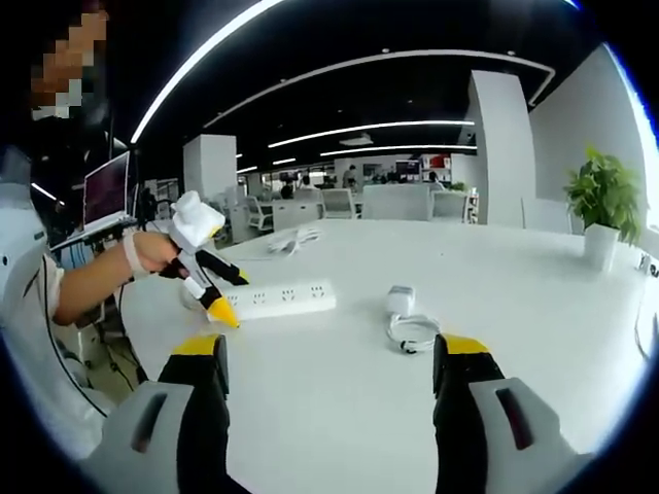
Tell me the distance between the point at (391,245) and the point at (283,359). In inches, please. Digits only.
20.3

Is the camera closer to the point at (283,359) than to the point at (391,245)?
yes

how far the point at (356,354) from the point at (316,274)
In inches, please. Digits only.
10.3

